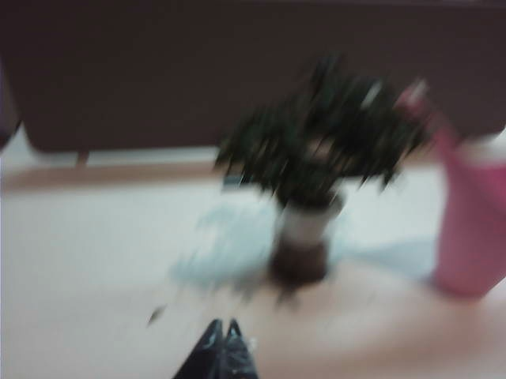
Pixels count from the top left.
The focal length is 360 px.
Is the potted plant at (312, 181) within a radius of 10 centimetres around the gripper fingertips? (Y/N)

N

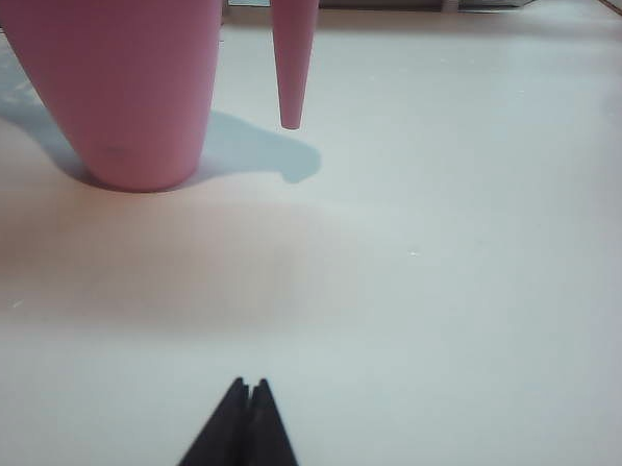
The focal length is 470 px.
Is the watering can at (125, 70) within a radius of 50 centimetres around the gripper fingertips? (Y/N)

Y

